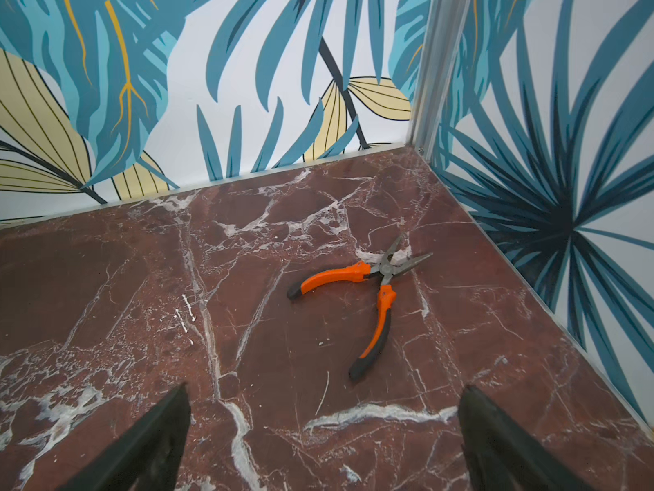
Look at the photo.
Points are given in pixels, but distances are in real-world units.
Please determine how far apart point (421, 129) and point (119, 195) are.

19.8 in.

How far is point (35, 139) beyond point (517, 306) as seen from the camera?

2.6 in.

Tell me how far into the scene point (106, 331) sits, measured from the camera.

11.0 in.

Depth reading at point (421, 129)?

18.4 in.

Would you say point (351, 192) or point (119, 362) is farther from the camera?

Point (351, 192).

